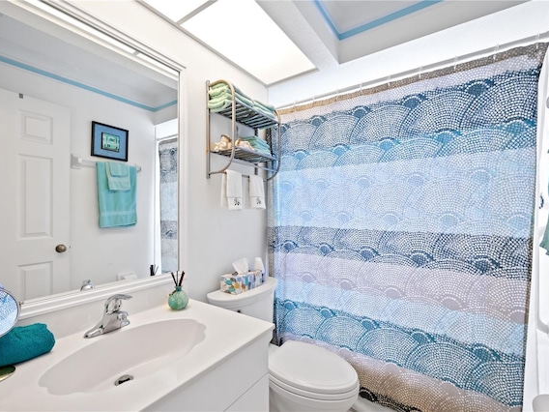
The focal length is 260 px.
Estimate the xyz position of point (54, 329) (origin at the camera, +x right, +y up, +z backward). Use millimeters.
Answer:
(-748, -418, -854)

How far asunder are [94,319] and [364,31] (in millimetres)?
1977

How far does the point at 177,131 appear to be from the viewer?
1.26 meters

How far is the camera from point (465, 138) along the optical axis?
52.1 inches

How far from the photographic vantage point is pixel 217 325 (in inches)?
37.8

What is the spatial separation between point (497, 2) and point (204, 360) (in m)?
1.88

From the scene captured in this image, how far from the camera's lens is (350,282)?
5.29 feet

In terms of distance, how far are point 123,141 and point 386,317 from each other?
1.65 metres

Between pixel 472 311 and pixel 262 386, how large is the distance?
1099 millimetres

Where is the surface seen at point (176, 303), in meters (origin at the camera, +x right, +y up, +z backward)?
(-0.43, -0.42, -1.10)

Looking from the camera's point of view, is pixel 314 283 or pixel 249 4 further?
pixel 314 283

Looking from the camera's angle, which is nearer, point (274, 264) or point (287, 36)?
point (287, 36)

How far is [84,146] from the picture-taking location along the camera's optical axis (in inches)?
37.7

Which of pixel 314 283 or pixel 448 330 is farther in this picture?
pixel 314 283

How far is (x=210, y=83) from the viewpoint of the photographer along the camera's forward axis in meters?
1.40

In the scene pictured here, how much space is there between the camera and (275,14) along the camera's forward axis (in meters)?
1.20

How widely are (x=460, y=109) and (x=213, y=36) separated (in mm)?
1330

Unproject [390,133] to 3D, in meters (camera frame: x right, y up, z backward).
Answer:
(0.67, 0.42, -1.50)

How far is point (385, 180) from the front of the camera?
1519mm

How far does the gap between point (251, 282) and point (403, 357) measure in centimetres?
95

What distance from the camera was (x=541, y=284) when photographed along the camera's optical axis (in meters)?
1.22
